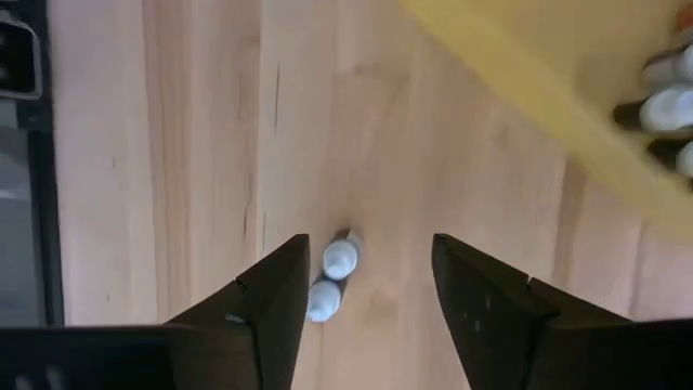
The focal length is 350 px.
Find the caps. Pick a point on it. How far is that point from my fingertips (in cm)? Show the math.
Where the fingertips would meet: at (378, 255), depth: about 10.9 cm
Caps: at (338, 258), depth: about 17.5 cm
Forward = object depth - fingertip depth = 17.5 - 10.9 = 6.6 cm
Right of the fingertips: about -1.4 cm
Down from the fingertips: about 1.3 cm
Straight-line distance = sqrt(forward^2 + right^2 + down^2) = sqrt(6.6^2 + (-1.4)^2 + 1.3^2) = 6.9 cm
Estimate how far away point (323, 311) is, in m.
0.177
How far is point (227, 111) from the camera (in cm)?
21.5
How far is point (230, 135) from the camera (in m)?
0.216
